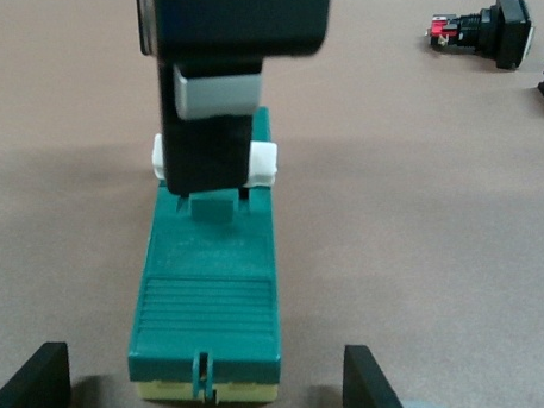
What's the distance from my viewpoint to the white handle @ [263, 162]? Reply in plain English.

The white handle @ [263, 162] lies at roughly 16.9 centimetres from the camera.

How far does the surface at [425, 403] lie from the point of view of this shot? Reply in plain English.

The distance between the lens and the surface at [425, 403] is 14.9 centimetres.

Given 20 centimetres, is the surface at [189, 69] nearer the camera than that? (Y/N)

Y

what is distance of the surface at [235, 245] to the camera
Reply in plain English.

Seen from the camera, the surface at [235, 245] lies at a depth of 15.5 centimetres.

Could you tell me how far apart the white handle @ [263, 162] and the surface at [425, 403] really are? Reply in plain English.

The vector from the white handle @ [263, 162] to the surface at [425, 403] has a length of 9.5 centimetres.

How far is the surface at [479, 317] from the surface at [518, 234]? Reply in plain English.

The surface at [479, 317] and the surface at [518, 234] are 5.4 centimetres apart.

